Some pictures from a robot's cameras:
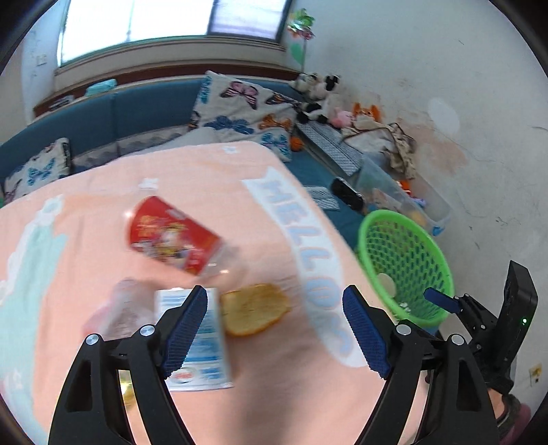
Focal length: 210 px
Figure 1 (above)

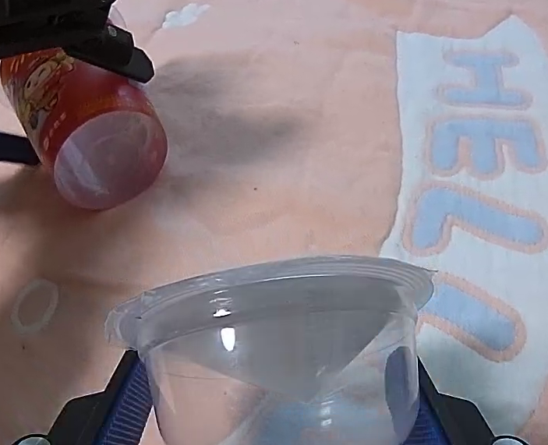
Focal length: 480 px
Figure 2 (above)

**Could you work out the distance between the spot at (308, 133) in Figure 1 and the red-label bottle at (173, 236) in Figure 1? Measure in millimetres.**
About 1148 mm apart.

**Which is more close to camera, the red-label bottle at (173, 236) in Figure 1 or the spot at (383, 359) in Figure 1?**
The spot at (383, 359) in Figure 1 is the nearer one.

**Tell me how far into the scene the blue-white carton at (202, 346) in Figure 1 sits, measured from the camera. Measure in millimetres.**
Roughly 168 mm.

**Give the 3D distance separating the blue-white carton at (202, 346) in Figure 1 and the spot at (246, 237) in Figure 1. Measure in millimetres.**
They're about 177 mm apart.

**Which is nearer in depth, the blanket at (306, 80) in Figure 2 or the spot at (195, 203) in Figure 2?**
The spot at (195, 203) in Figure 2 is closer.

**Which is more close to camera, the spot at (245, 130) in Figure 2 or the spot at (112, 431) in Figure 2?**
the spot at (112, 431) in Figure 2

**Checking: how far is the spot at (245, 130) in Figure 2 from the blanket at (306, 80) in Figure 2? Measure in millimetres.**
About 51 mm.

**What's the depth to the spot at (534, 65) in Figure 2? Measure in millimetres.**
Somewhere near 237 mm.

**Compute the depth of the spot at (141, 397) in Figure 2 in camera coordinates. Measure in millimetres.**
About 104 mm.

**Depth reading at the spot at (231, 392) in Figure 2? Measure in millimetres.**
Looks like 82 mm.

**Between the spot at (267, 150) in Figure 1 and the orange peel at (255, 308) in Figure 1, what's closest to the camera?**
Closer: the orange peel at (255, 308) in Figure 1

